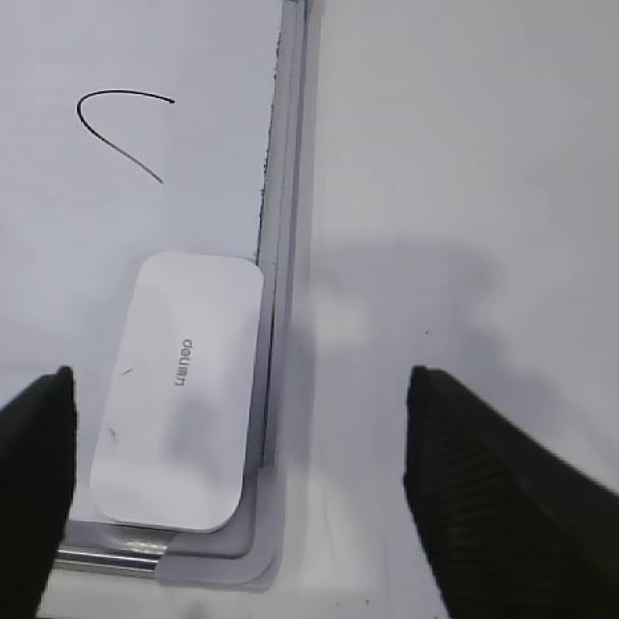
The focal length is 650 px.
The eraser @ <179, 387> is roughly 2.4 inches across.
